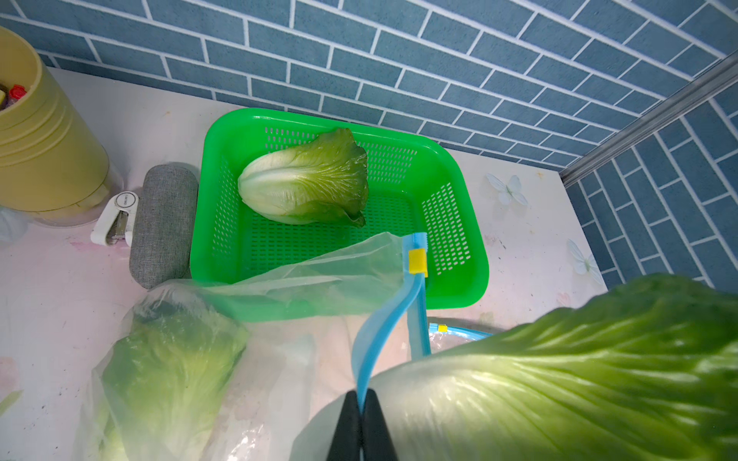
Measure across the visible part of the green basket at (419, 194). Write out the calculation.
Real size ≈ 36.0 cm
Edges: (199, 190), (477, 225)
Size in the image = sqrt((477 - 199)^2 + (225 - 190)^2) = 280 px
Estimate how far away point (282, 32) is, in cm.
37.7
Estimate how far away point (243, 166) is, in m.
0.37
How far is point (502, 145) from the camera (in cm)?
61.7
